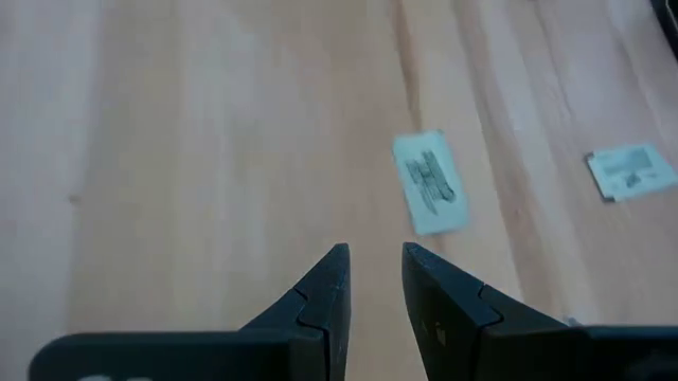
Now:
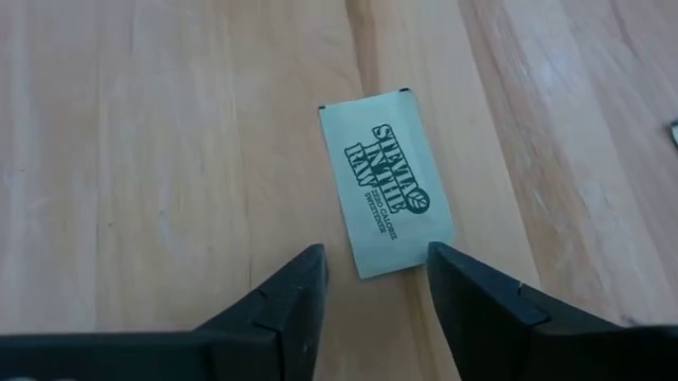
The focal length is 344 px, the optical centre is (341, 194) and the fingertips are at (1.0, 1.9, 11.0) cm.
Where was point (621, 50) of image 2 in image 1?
[562, 110]
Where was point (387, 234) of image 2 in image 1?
[432, 212]
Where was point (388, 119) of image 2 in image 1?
[430, 147]
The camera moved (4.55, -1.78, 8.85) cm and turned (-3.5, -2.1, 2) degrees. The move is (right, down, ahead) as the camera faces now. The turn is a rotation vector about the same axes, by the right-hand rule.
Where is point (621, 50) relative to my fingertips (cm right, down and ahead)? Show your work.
Match in image 1: (562, 110)
Lens distortion: small
Without the rotation = (562, 110) rotated by (3.5, 2.1, -2) degrees = (581, 77)
Disparity in x = 581 - 621 = -40 px
Pixels from centre = 581 - 341 = 240 px
Depth = (focal length * move right - pixels from centre * move ahead) / disparity = (344 * 4.55 - 240 * 8.85) / (-40) = (1565.2 - 2124) / (-40) = -558.8 / (-40) = 14.0 cm
Right of the camera ~ 11.6 cm
Down from the camera ~ -6.0 cm
Offset = (right, down, depth) - fingertips = (11.6, -6.0, 14.0) - (1.0, 1.9, 11.0) = (10.6, -7.9, 3.0) cm
Would the fingertips close on that exact spot? no
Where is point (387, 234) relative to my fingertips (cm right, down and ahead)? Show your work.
Match in image 1: (432, 212)
Lens distortion: small
Without the rotation = (432, 212) rotated by (3.5, 2.1, -2) degrees = (446, 188)
Disparity in x = 446 - 387 = 59 px
Pixels from centre = 446 - 341 = 105 px
Depth = (focal length * move right - pixels from centre * move ahead) / disparity = (344 * 4.55 - 105 * 8.85) / 59 = (1565.2 - 929.25) / 59 = 635.95 / 59 = 10.8 cm
Right of the camera = (x - centre x) * depth / focal length = (387 - 341) * 10.8 / 344 = 1.4 cm
Down from the camera = (y - centre y) * depth / focal length = (234 - 194) * 10.8 / 344 = 1.3 cm
Offset = (right, down, depth) - fingertips = (1.4, 1.3, 10.8) - (1.0, 1.9, 11.0) = (0.4, -0.6, -0.2) cm
Would the fingertips close on that exact spot? yes
